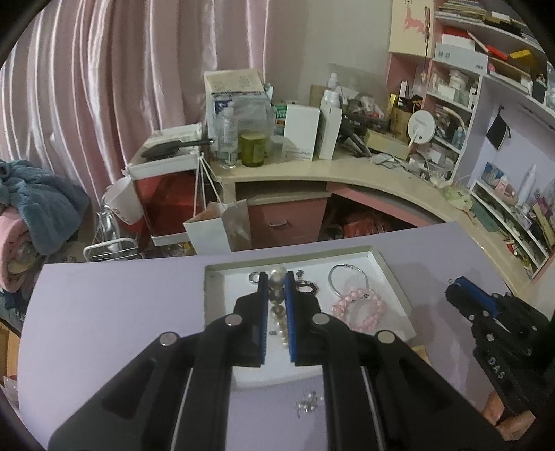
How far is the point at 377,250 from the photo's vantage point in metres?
0.370

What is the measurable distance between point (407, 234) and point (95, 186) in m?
1.205

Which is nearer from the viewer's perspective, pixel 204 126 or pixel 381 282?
pixel 381 282

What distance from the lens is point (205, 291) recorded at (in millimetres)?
282

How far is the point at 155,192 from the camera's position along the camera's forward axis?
0.582 metres

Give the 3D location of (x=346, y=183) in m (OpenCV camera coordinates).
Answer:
(0.247, -0.153, 0.715)

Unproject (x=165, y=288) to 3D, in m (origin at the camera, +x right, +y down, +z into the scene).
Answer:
(-0.180, 0.098, 0.300)

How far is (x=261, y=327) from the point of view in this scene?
0.072 m

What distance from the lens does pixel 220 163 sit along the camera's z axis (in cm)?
63.0

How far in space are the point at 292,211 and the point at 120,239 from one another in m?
0.628

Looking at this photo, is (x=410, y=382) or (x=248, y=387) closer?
(x=410, y=382)

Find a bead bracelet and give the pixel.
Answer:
[359,309]

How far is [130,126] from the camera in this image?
2.180 feet

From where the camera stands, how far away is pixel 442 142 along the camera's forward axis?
0.689 metres

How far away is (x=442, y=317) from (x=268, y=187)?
0.634m

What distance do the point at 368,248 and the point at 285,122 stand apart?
1.590ft

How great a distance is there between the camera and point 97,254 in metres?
0.603

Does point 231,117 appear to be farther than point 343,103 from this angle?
No
